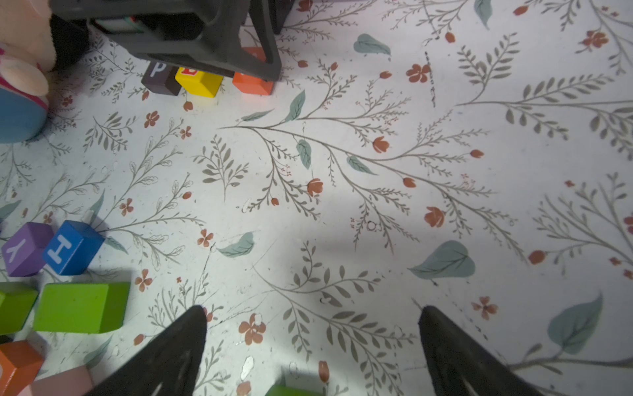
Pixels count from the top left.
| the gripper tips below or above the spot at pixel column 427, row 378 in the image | above |
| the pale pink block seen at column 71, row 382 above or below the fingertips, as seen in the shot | below |
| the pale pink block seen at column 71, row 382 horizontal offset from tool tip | left 15.7cm |
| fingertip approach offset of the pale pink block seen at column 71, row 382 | 1.3cm |
